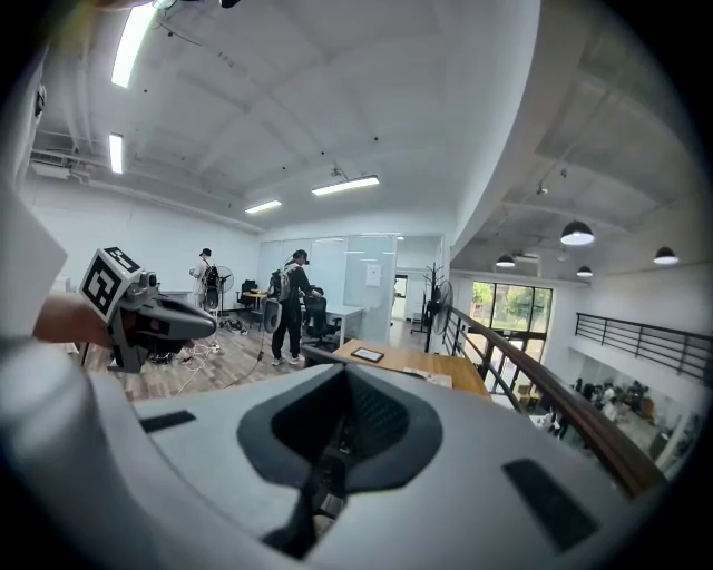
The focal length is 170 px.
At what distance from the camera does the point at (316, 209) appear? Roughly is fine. 4.1 metres.
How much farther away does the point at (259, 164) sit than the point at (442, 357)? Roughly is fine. 1.8 metres.
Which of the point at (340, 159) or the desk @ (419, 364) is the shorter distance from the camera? The desk @ (419, 364).
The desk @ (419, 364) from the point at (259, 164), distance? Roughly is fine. 4.3 metres.
